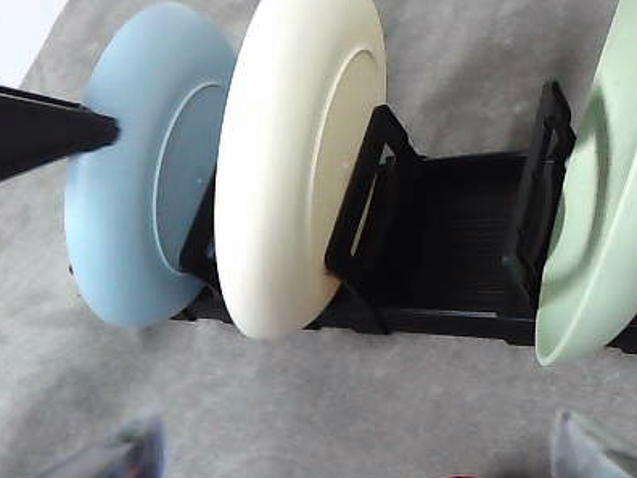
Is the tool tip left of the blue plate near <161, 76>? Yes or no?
no
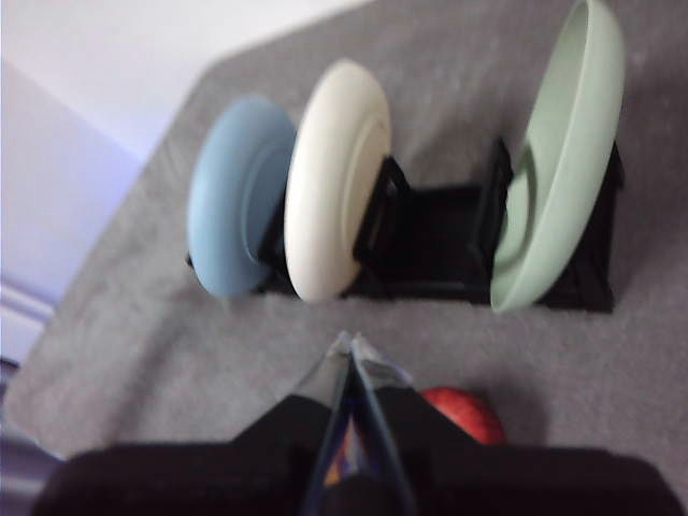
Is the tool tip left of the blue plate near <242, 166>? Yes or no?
no
